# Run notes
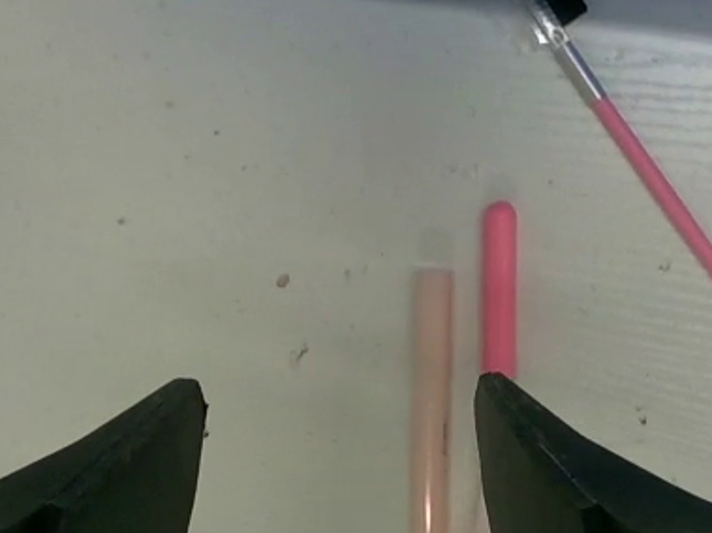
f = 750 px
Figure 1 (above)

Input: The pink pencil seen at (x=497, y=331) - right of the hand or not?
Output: yes
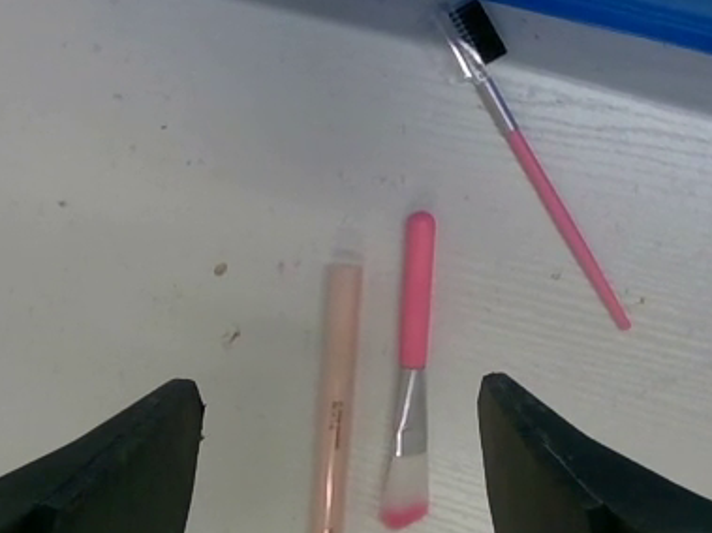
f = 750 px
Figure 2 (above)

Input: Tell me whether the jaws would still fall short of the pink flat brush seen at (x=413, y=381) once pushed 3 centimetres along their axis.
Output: yes
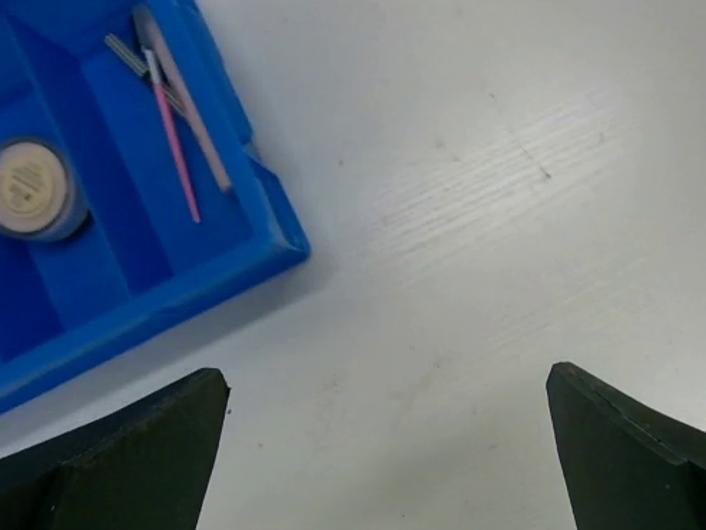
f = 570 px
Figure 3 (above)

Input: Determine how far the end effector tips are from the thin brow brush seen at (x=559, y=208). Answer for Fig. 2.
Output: 15.4 centimetres
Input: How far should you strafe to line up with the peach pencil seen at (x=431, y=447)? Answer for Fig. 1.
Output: right by 2.8 centimetres
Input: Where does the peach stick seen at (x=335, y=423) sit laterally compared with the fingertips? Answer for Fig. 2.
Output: left by 0.6 centimetres
